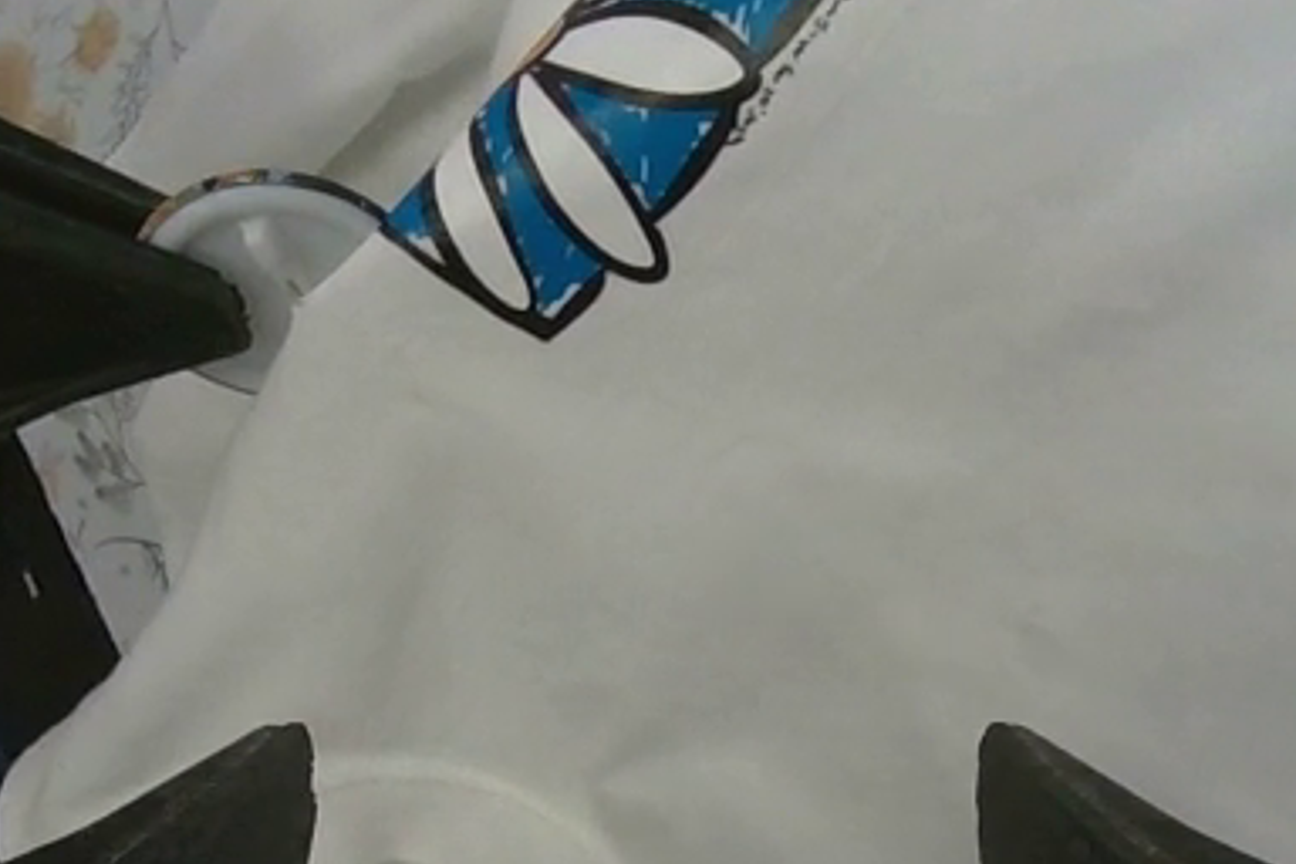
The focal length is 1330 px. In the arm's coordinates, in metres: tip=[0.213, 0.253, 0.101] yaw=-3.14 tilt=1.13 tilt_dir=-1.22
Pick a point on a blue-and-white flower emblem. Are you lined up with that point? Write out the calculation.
Blue-and-white flower emblem: at (541, 204)
Where the gripper would land if lowered vertically: (944, 765)
Gap right in the image ≈ -0.028 m
Gap up in the image ≈ 0.077 m
Image right, in the arm's axes = (cos(yaw), sin(yaw)) = (cos(-3.14), sin(-3.14)) = (-1.000, -0.002)
Image up, in the arm's axes = (-sin(yaw), cos(yaw)) = (0.002, -1.000)
Move = gap right * image right + gap up * image up = -0.028 * (-1.000, -0.002) + 0.077 * (0.002, -1.000) = (0.028, -0.077) m
Goal = tip + move = (0.213, 0.253) + (0.028, -0.077) = (0.241, 0.176) m
Length of the move = sqrt(0.028^2 + (-0.077)^2) = 0.082 m
Lined up (within 0.02 m)? 0.082 >= 0.02, so no
